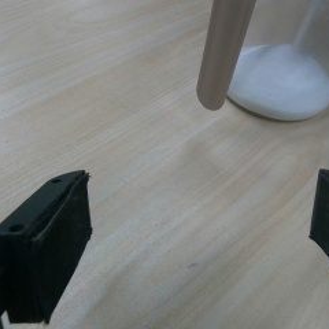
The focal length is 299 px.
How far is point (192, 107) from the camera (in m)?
0.187
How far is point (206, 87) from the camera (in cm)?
14.7
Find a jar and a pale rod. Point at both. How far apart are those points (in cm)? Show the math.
Jar: pixel (328, 47), depth ≈ 14.4 cm
Pale rod: pixel (219, 47), depth ≈ 12.9 cm
Gap across the image ≈ 5.5 cm
Depth gap = 14.4 - 12.9 = 1.5 cm
Total distance = sqrt(gap across the image^2 + depth gap^2) = sqrt(5.5^2 + 1.5^2) = 5.7 cm
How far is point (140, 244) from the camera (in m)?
0.133
